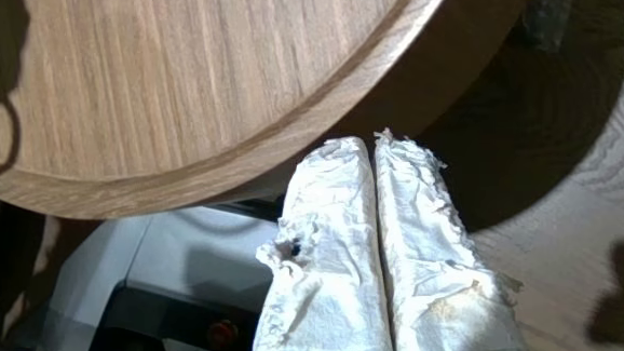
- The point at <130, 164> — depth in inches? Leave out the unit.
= 12.5
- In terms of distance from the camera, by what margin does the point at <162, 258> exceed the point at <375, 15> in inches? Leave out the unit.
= 17.0
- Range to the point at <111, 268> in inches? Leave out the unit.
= 28.2
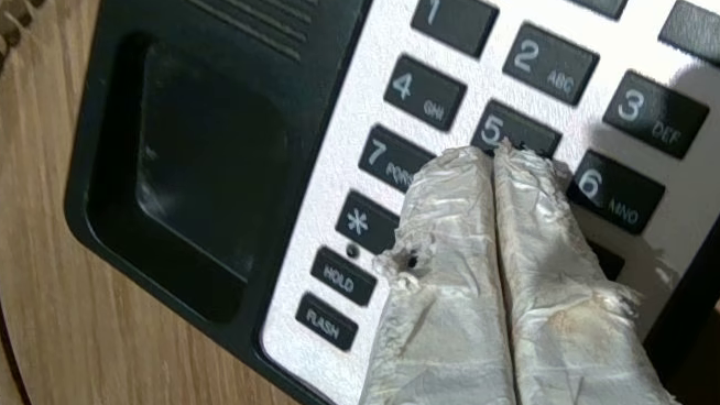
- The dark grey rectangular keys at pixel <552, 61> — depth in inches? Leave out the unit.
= 4.6
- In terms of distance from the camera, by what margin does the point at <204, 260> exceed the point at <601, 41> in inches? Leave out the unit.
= 2.9
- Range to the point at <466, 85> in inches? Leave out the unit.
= 5.0
